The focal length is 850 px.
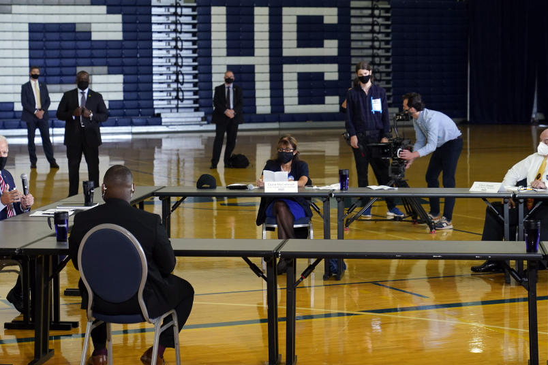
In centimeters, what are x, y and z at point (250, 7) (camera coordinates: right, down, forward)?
(-59, -439, 2127)

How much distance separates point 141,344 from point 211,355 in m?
0.46

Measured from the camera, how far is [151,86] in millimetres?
20919

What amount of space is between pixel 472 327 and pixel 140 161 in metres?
10.1

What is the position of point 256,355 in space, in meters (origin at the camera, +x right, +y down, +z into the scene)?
(-0.09, 0.93, 4.54)

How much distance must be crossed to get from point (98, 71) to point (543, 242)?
17212mm

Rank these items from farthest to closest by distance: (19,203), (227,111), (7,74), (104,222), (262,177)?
1. (7,74)
2. (227,111)
3. (262,177)
4. (19,203)
5. (104,222)

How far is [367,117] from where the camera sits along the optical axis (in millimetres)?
8853

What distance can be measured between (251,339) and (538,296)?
6.92 ft

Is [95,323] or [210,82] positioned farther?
[210,82]

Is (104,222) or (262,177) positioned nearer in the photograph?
(104,222)

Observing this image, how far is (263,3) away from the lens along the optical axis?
21263 millimetres

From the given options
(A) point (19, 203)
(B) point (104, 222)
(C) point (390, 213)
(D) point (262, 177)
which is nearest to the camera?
(B) point (104, 222)

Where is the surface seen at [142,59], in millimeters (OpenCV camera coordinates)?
(-3217, -3017, 20715)

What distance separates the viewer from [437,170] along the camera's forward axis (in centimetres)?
841

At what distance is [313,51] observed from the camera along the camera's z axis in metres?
21.9

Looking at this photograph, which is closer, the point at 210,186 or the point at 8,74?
the point at 210,186

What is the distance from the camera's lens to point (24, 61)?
65.5ft

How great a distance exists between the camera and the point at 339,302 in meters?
5.64

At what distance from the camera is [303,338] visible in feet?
15.8

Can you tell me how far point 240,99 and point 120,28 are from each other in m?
7.28

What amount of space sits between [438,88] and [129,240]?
1989cm

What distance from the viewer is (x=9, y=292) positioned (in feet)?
17.9
